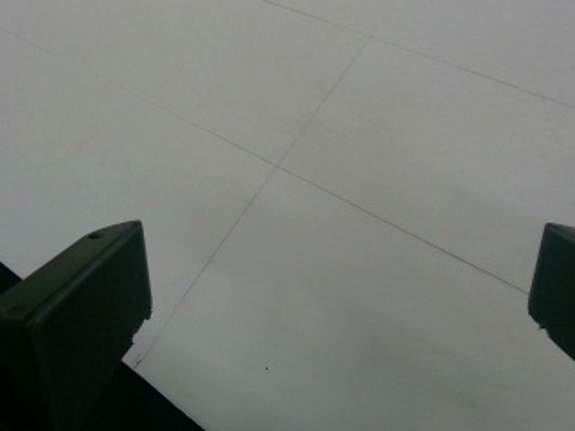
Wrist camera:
Q1. Which is closest to the camera between point column 500, row 194 and point column 128, row 153?
A1. point column 500, row 194

Q2. Which is closest to the camera between point column 72, row 211 and point column 329, row 358?
A2. point column 329, row 358

Q3. Which is closest to the camera between point column 281, row 266 and point column 13, row 207?
A3. point column 281, row 266

Q4. How far off is point column 498, row 185 from whoever took this picture?
A4. 17 cm

